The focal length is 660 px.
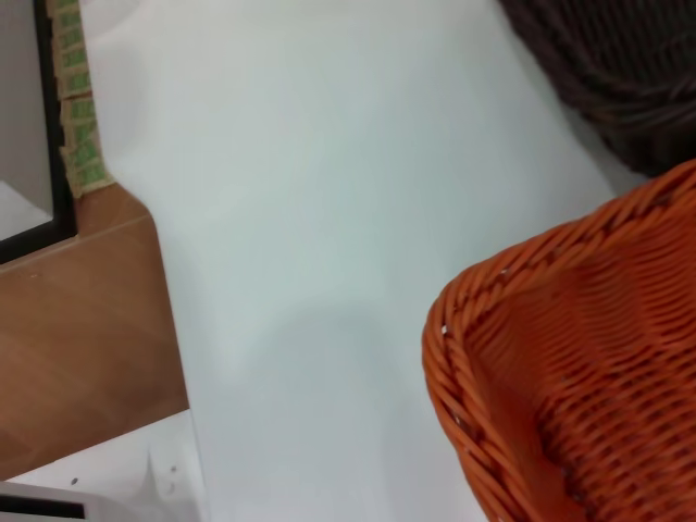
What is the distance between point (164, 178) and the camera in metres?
0.387

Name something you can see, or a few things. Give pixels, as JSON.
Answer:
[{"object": "brown basket", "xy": [620, 76]}]

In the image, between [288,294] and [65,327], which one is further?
[65,327]

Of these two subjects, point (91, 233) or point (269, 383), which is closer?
point (269, 383)

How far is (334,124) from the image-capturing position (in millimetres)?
376

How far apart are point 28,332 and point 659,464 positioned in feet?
3.875

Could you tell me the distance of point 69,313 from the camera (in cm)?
119.7

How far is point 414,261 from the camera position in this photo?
1.083ft

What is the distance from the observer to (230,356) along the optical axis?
331 mm

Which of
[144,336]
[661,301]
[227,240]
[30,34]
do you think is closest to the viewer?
[661,301]

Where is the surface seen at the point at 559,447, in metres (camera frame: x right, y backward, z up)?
(0.081, -0.264, -0.074)

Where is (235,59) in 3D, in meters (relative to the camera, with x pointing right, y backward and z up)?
(-0.075, -0.414, 0.127)

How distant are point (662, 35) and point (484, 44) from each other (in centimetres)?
9.2

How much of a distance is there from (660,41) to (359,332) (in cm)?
21.9

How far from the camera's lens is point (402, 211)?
0.343 meters

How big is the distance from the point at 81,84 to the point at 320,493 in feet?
4.780

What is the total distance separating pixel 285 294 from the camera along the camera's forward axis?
0.338 m

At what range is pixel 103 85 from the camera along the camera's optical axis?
43.0cm
